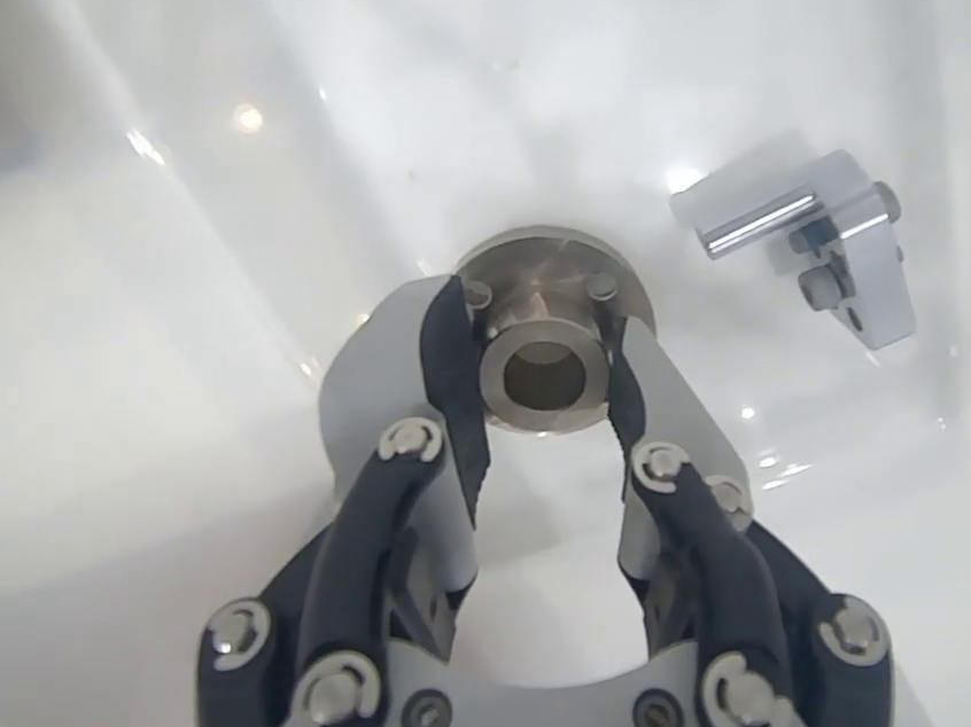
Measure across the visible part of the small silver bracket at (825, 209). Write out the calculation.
Physical span ≈ 3.2 cm
Edges: (789, 272), (854, 161)
Span in pixels = √((854 - 789)² + (272 - 161)²) = 129 px
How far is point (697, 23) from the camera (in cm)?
11.4
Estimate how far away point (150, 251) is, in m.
0.133
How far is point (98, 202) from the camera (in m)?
0.127
